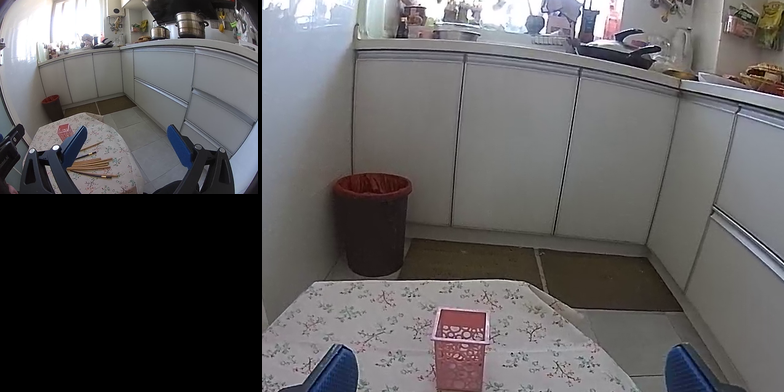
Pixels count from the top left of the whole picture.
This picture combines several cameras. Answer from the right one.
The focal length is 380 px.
Give an estimate of the overall length of the pink perforated holder located at column 460, row 347.
[1] 256 mm [2] 122 mm
2
Work out how far the pink perforated holder located at column 460, row 347 is from the camera's viewpoint.
[1] 146 mm [2] 489 mm [3] 268 mm
2
To grasp the pink perforated holder located at column 460, row 347, what opening width is needed?
[1] 39 mm [2] 70 mm [3] 220 mm [4] 124 mm
2
